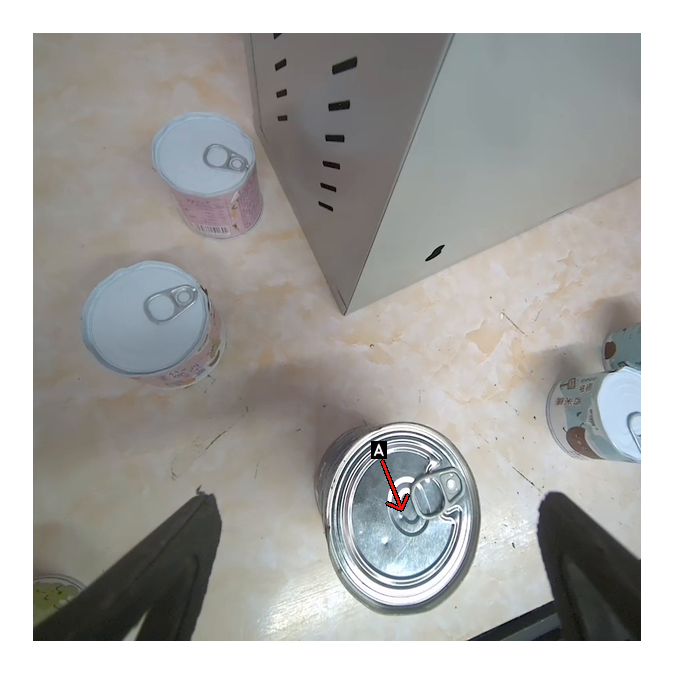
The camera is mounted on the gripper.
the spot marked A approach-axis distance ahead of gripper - 6.0 cm
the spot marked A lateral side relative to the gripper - right
